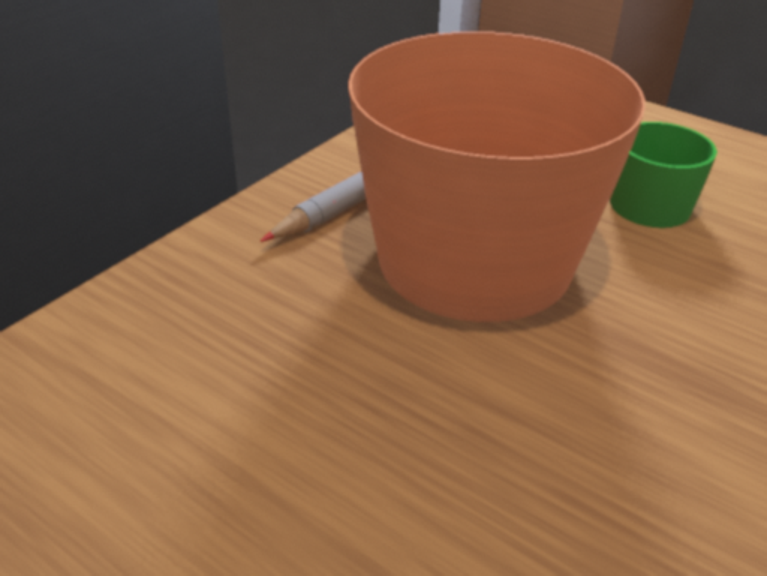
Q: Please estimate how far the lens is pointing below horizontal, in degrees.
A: 38
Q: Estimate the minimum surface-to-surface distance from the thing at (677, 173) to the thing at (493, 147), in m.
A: 0.04
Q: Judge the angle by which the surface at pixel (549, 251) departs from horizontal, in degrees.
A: 80
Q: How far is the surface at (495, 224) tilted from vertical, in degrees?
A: 9
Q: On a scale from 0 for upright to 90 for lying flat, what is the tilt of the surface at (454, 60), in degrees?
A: 7
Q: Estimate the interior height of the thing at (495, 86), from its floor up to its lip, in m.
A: 0.10
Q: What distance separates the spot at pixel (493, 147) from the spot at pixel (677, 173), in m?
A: 0.11
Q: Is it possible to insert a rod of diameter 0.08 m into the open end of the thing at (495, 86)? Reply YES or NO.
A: YES
